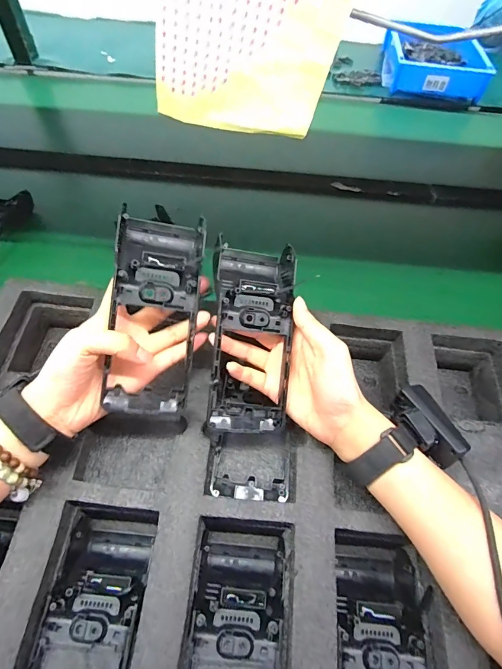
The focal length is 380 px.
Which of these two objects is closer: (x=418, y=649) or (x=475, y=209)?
(x=418, y=649)

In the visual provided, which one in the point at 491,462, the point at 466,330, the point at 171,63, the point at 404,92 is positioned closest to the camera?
the point at 171,63

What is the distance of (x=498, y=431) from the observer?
408 mm

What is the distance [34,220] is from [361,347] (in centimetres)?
54.8

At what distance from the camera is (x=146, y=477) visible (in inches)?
14.33

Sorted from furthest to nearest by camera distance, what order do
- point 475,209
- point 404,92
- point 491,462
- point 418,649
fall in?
point 404,92
point 475,209
point 491,462
point 418,649

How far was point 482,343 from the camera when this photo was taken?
1.444 ft

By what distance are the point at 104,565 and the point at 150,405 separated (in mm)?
161

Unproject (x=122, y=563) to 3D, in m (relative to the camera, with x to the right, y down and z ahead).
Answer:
(-0.120, 0.214, 0.360)

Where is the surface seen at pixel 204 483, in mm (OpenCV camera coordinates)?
(-41, 133, 343)

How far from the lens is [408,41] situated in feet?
3.199

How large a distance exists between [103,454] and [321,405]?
21.4 cm

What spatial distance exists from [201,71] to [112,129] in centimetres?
76.5

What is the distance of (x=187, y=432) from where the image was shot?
364mm

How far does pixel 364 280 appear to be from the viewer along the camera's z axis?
2.065ft

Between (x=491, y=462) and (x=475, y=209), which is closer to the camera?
(x=491, y=462)

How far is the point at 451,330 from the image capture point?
43.9 centimetres

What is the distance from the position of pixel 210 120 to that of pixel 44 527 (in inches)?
14.23

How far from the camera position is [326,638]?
0.291 meters

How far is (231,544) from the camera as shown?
0.380 metres

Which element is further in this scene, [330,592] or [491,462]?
[491,462]

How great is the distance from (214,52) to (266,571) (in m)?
0.434

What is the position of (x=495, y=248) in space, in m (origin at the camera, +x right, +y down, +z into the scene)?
(0.462, -0.161, 0.726)
